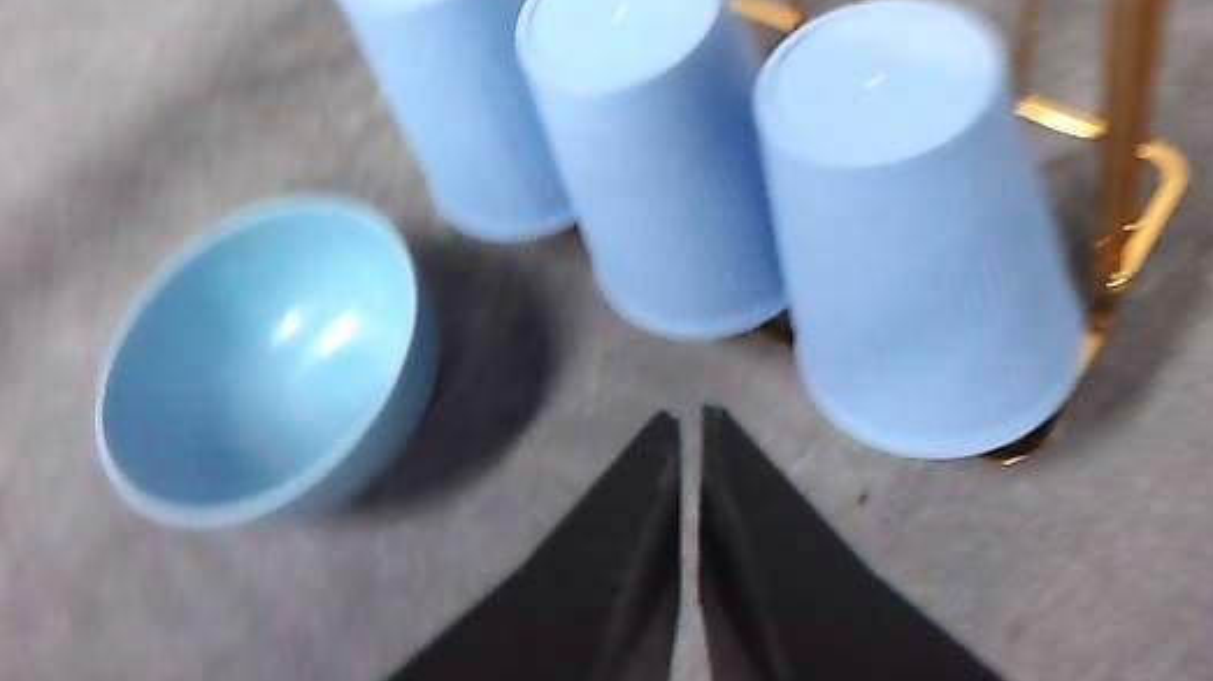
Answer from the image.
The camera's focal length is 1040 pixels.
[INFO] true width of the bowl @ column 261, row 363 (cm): 12
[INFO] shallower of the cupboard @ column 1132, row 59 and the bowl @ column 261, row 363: cupboard
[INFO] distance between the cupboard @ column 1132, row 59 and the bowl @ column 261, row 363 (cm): 33
